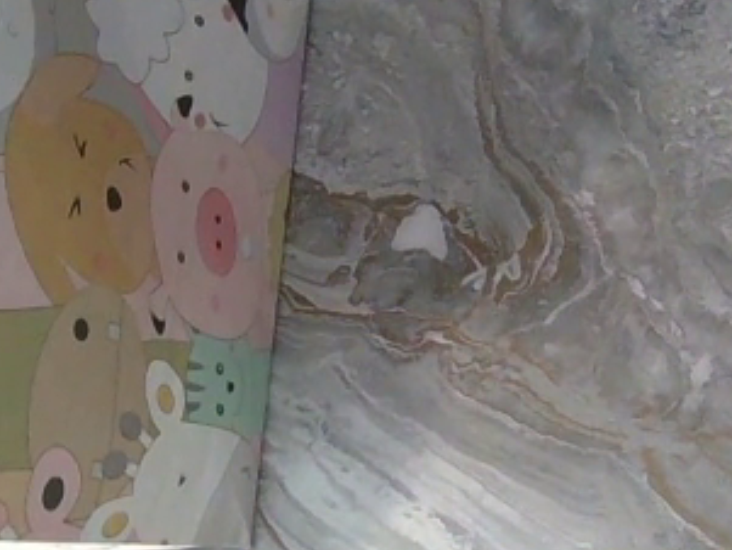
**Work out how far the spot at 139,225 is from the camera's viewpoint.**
11.2 inches

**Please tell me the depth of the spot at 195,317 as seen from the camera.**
12.1 inches

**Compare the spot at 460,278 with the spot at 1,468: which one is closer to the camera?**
the spot at 1,468

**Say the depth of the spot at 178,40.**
11.7 inches

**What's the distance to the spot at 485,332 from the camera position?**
11.8 inches

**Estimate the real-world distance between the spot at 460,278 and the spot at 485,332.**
0.8 inches

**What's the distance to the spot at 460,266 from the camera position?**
12.2 inches

